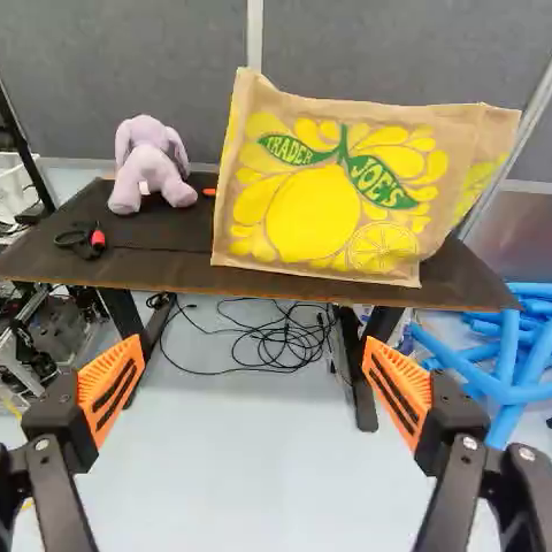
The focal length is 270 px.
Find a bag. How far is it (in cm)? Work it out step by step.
Pixel: (338, 189)
Edge pixels: (221, 165), (472, 202)
Size in the image = √((472 - 221)² + (202 - 165)²) = 254 px
Actual size ≈ 44.5 cm
Distance from the camera = focal length × actual size / size in the image = 270 × 44.5 / 254 = 47.3 cm
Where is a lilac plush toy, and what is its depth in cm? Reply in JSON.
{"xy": [148, 148], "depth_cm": 74.5}
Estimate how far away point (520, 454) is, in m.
0.100
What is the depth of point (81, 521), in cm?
8.2
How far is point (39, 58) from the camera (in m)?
0.888
